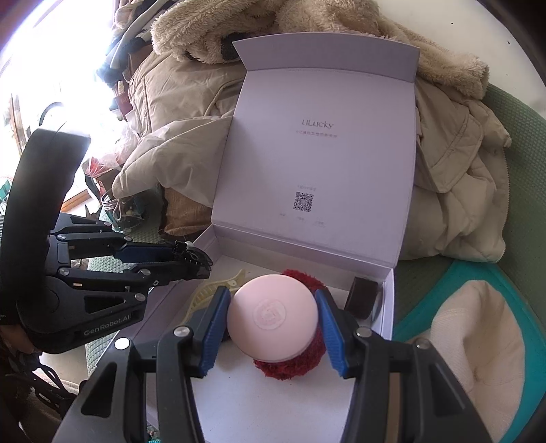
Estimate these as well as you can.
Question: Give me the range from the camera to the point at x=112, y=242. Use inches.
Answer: 5.3 in

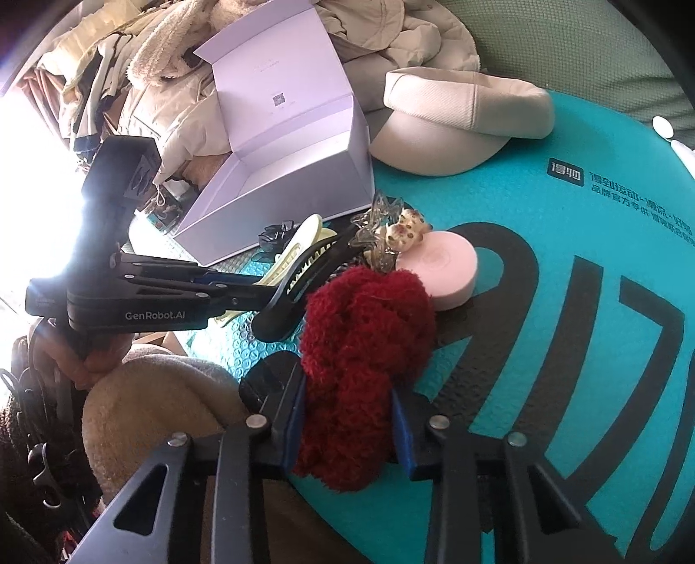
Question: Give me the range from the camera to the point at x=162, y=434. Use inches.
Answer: 4.0 in

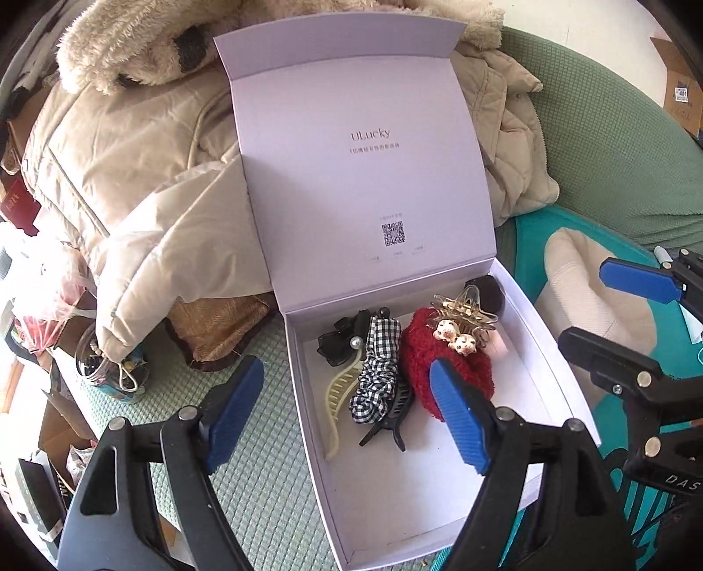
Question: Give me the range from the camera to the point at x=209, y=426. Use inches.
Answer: 2.6 in

